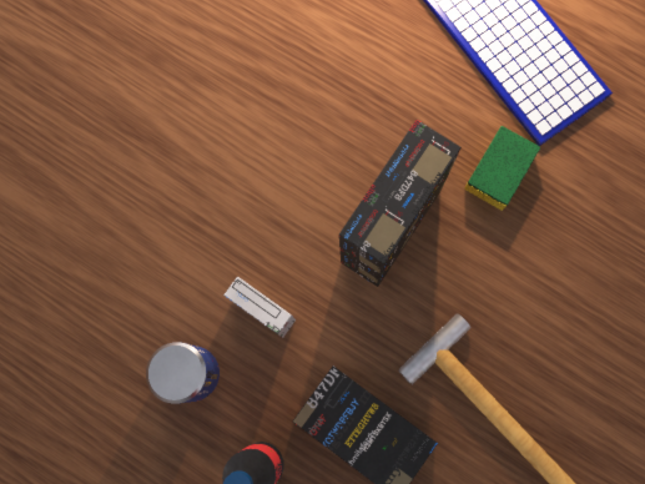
<question>Find the distance between the keyboard @ (502, 29) and the camera. Round it.</question>
<answer>The camera is separated from the keyboard @ (502, 29) by 113 cm.</answer>
<question>Along the viewing direction, how far away is the bottle @ (252, 473)? Round it.</question>
<answer>Measured from the camera, the bottle @ (252, 473) is 87 cm away.</answer>
<question>farther from camera: the hammer @ (489, 406) than the box @ (397, 202)? Answer yes or no.</question>
<answer>Yes.</answer>
